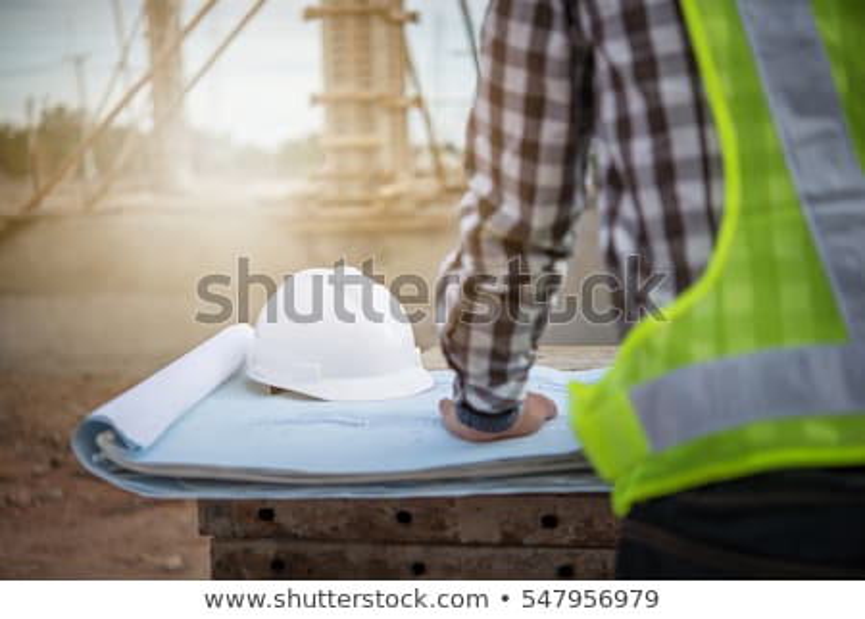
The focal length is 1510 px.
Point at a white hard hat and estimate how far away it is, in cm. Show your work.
Location: (337, 339)
Edges: (256, 323), (420, 358)
Span in pixels = sqrt((420 - 256)^2 + (358 - 323)^2) = 168 px
Physical span ≈ 26.3 cm
Distance from the camera = focal length * physical span / span in pixels = 1510 * 26.3 / 168 = 236.4 cm
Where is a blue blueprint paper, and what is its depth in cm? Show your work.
Location: (331, 448)
Edges: (77, 452), (577, 445)
Span in pixels = sqrt((577 - 77)^2 + (452 - 445)^2) = 500 px
Physical span ≈ 66.9 cm
Distance from the camera = focal length * physical span / span in pixels = 1510 * 66.9 / 500 = 202.0 cm
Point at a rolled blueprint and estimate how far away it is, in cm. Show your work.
Location: (173, 389)
Edges: (114, 429), (252, 333)
Span in pixels = sqrt((252 - 114)^2 + (429 - 333)^2) = 168 px
Physical span ≈ 24.3 cm
Distance from the camera = focal length * physical span / span in pixels = 1510 * 24.3 / 168 = 218.4 cm
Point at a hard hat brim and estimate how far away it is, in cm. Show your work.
Location: (356, 385)
Edges: (247, 373), (431, 385)
Span in pixels = sqrt((431 - 247)^2 + (385 - 373)^2) = 184 px
Physical span ≈ 28.7 cm
Distance from the camera = focal length * physical span / span in pixels = 1510 * 28.7 / 184 = 235.5 cm
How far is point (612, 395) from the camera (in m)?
1.479
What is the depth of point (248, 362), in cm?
245.8
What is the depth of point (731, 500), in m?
1.439
